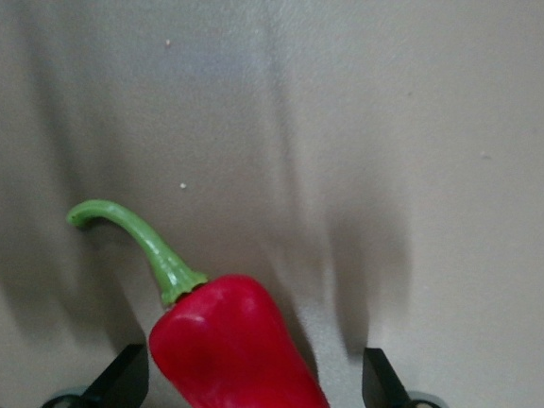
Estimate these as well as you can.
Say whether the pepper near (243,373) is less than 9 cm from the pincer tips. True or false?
true
